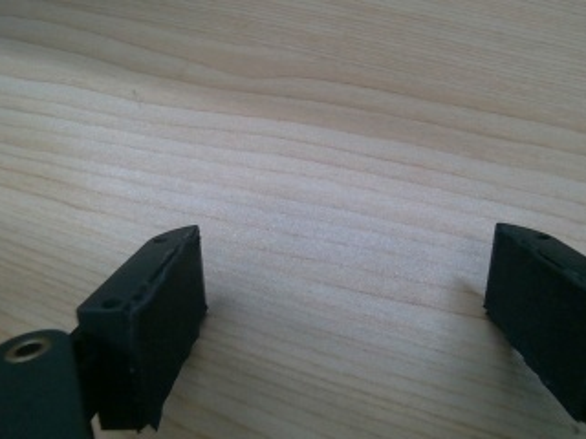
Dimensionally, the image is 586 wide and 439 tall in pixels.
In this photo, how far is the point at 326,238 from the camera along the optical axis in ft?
0.372

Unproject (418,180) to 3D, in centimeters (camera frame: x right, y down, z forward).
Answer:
(3.9, -1.2, 12.2)

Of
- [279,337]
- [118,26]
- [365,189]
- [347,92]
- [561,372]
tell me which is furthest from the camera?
[118,26]

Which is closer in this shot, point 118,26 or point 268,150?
point 268,150

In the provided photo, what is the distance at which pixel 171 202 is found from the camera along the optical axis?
12.2cm

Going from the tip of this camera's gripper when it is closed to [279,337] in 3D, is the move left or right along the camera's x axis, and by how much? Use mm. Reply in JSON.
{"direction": "left", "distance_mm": 18}

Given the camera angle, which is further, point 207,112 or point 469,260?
point 207,112

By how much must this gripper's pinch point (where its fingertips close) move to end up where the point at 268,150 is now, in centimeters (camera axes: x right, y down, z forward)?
(-2.2, -2.9, 1.8)

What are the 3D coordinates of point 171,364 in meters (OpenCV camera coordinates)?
(-0.021, 0.026, 0.071)

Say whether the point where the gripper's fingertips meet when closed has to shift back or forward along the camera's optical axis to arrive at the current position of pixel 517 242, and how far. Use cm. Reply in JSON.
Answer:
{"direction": "back", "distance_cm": 3.4}

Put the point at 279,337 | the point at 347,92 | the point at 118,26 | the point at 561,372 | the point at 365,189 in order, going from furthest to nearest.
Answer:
the point at 118,26
the point at 347,92
the point at 365,189
the point at 279,337
the point at 561,372

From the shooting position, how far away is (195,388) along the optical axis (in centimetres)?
9.6

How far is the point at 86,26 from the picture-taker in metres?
0.166

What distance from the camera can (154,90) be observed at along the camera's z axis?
14.6 cm

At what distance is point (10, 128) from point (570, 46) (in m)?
0.209

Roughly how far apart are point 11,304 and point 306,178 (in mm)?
88

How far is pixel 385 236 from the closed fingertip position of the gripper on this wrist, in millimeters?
12

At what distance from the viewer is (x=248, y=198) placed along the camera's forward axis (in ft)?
0.399

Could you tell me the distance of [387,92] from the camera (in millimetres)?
141

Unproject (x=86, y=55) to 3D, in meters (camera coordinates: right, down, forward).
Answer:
(-0.080, -0.064, 0.157)

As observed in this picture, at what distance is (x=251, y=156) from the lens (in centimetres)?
13.0

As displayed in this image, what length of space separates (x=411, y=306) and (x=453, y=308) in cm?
1.1

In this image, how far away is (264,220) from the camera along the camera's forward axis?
118 millimetres

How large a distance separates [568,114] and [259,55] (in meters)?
0.114

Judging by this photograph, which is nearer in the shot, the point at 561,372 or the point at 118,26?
the point at 561,372

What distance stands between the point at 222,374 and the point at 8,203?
3.37 inches

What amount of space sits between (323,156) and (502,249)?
6.3cm
